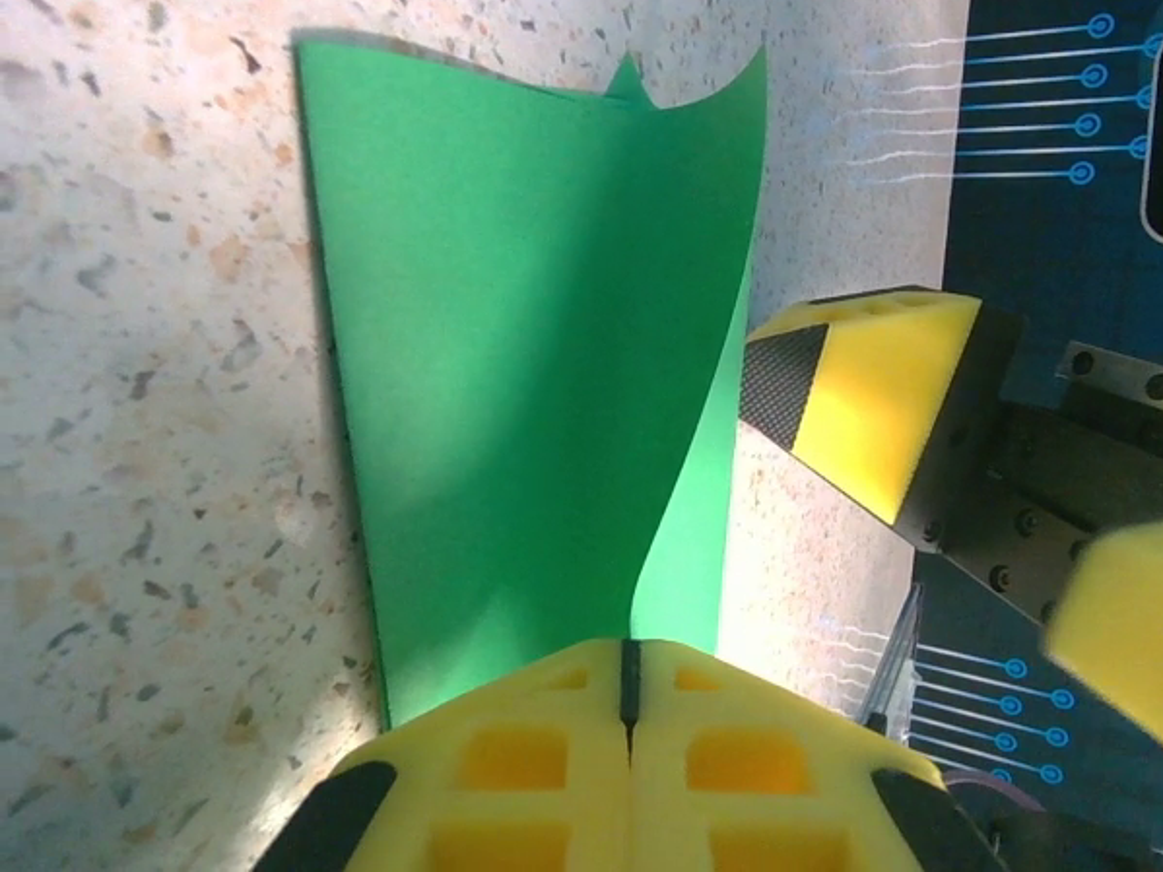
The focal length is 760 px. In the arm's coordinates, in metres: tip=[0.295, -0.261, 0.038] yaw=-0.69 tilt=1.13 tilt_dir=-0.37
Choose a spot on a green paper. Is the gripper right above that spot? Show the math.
Green paper: pixel (536, 249)
Spot straight below the gripper: (478, 639)
Gap right in the image: about 0.014 m
Gap up in the image: about 0.053 m
Image right, in the arm's axes = (cos(yaw), sin(yaw)) = (cos(-0.69), sin(-0.69)) = (0.771, -0.637)
Image up, in the arm's axes = (-sin(yaw), cos(yaw)) = (0.637, 0.771)
Move = gap right * image right + gap up * image up = 0.014 * (0.771, -0.637) + 0.053 * (0.637, 0.771) = (0.045, 0.032) m
Goal = tip + move = (0.295, -0.261) + (0.045, 0.032) = (0.340, -0.229) m
Length of the move = sqrt(0.045^2 + 0.032^2) = 0.055 m
Lined up (within 0.02 m)? 0.055 >= 0.02, so no
